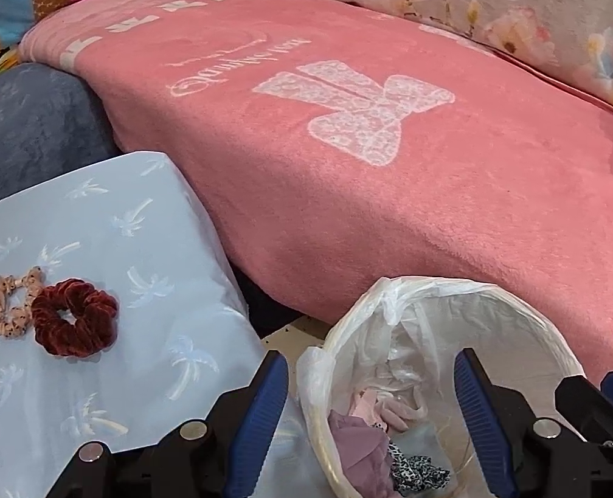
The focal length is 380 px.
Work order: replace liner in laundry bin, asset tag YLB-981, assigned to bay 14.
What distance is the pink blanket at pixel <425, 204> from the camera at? Maybe 35.0 centimeters.
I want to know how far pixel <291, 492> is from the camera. Looks like 21.0 centimeters.
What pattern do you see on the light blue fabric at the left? The light blue fabric has a pattern of palm trees.
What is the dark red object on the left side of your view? A velvety hair scrunchie.
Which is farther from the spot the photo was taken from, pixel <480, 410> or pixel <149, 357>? pixel <149, 357>
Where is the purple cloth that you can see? The purple cloth is inside the bin with the white liner.
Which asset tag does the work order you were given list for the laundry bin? The work order lists asset tag YLB-981.
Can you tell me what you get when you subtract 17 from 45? Subtracting 17 from 45 gives 28.
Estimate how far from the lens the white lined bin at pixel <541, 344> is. It's roughly 29.6 centimeters from the lens.
